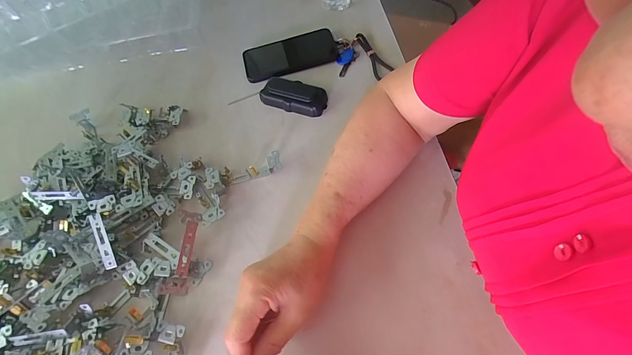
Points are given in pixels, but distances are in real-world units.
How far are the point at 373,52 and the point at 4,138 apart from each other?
63.9 cm

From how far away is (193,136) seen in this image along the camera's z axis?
46.3 centimetres

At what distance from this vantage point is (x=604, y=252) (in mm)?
186

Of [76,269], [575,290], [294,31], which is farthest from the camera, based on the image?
[294,31]

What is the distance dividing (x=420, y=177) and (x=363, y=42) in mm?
292

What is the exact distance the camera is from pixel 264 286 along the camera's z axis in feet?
0.897

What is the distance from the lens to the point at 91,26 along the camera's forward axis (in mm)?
433

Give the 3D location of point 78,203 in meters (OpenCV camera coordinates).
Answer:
(-0.326, 0.036, 0.403)

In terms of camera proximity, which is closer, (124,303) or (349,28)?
(124,303)

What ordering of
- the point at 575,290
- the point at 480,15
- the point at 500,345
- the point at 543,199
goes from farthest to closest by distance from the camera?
the point at 500,345 > the point at 480,15 > the point at 543,199 > the point at 575,290

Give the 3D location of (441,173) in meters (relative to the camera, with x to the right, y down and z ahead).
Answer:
(0.172, -0.005, 0.402)

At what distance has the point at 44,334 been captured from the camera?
31.8 cm

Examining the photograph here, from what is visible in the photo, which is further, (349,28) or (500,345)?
(349,28)

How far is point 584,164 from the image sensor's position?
0.650ft

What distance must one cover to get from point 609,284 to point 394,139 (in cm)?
23.2

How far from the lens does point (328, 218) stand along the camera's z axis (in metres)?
0.327

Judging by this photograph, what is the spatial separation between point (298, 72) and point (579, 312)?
1.548 ft

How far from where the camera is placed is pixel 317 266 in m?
0.301

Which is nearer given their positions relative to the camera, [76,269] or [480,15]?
[480,15]

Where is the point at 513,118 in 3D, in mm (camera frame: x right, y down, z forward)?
(160, -48, 239)

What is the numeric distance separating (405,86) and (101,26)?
451 millimetres

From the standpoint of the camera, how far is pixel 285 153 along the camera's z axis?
43.7 cm

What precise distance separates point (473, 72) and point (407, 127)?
0.108 meters
